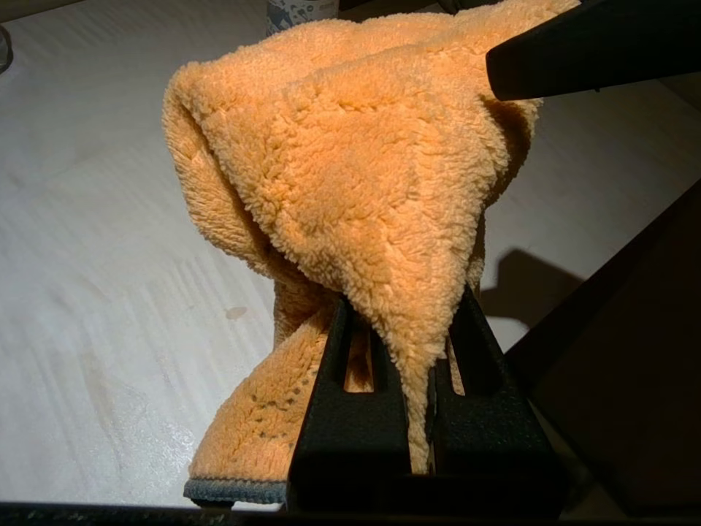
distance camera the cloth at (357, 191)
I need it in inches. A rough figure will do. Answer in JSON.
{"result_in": 4}
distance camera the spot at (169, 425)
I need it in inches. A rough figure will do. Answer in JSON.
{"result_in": 12}
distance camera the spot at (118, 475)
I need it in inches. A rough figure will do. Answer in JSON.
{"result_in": 11}
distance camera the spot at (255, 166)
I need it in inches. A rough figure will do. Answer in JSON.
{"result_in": 4}
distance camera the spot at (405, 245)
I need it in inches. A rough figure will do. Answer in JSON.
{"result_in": 4}
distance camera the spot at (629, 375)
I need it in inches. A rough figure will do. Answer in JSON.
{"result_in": 32}
